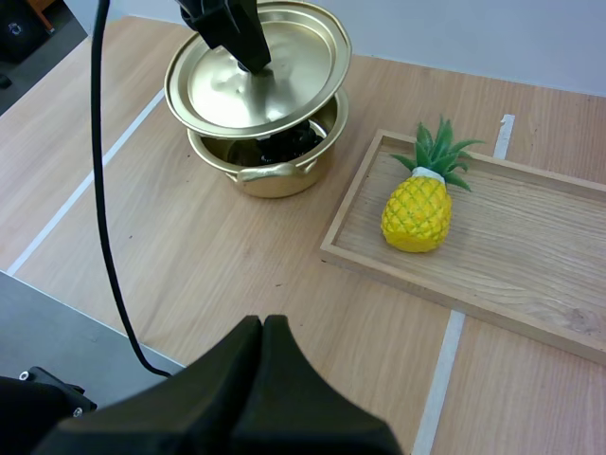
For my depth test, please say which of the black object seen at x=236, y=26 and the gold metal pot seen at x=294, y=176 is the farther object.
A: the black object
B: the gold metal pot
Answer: B: the gold metal pot
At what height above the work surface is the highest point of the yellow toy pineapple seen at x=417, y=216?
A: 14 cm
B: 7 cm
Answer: B: 7 cm
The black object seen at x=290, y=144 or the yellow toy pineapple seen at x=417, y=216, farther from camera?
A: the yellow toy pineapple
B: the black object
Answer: B: the black object
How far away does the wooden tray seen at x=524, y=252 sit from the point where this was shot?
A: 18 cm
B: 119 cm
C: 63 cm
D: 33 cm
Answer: D: 33 cm
